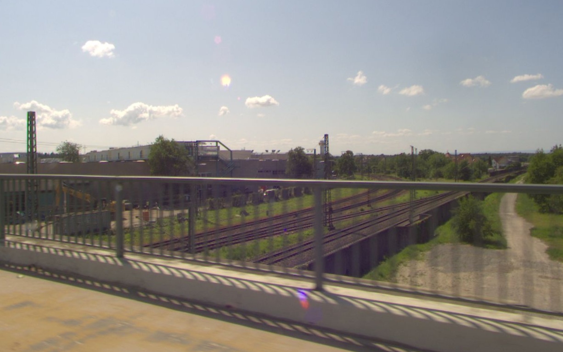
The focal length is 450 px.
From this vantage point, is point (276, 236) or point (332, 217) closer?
point (276, 236)

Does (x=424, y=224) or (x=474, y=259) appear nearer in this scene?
(x=474, y=259)

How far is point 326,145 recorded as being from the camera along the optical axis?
209ft

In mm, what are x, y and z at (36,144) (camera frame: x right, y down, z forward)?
(-16381, -1984, 29153)

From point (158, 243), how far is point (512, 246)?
128 feet

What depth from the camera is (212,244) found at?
5184cm

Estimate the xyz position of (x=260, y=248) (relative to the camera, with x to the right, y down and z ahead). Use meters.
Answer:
(-2.38, 7.47, 48.71)

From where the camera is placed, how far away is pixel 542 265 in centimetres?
4096

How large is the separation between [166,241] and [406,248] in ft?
89.7

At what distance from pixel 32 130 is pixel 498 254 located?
42196mm

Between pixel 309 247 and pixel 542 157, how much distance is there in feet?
170

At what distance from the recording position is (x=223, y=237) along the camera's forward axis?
185 feet

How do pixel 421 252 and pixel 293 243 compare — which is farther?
pixel 293 243

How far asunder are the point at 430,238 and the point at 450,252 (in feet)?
39.1

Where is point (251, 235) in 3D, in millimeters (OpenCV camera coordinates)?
(-3883, 7318, 57475)

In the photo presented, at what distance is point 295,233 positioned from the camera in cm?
6030

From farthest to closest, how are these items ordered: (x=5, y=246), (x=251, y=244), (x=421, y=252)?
(x=251, y=244), (x=421, y=252), (x=5, y=246)

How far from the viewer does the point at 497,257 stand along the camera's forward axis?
1736 inches

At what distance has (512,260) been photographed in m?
42.9

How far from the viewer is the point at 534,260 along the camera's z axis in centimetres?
4256

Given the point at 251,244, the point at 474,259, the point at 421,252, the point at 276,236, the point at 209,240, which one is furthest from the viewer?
the point at 276,236

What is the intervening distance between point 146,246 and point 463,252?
33.7m

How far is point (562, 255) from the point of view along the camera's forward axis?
1709 inches
